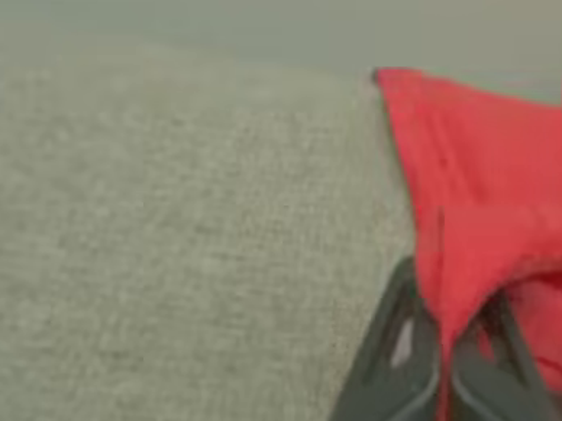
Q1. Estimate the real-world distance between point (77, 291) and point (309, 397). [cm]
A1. Close to 5.0 cm.

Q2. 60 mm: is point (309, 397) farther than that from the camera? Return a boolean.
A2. True

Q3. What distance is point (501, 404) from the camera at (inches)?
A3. It's roughly 3.0 in from the lens.

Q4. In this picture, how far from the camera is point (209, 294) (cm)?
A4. Maybe 14.4 cm.

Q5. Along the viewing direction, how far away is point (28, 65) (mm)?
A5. 200 mm from the camera.

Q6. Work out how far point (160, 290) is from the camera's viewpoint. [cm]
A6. 14.5 cm or so.

